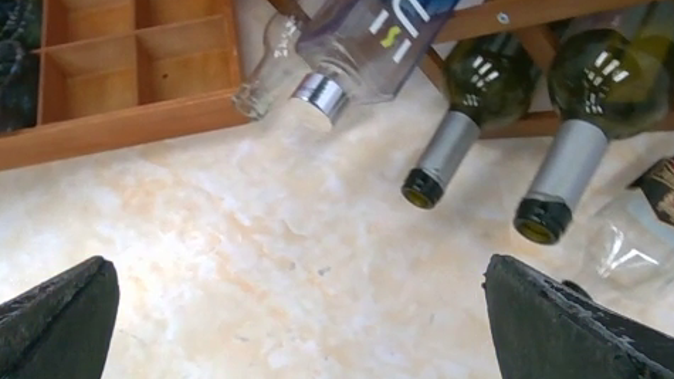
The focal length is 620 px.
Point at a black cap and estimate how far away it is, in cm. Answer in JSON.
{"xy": [541, 216], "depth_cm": 32.7}
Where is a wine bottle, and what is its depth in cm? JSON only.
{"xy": [491, 70], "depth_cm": 44.2}
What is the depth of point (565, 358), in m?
0.103
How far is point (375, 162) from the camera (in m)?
0.530
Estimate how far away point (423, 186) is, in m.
0.417
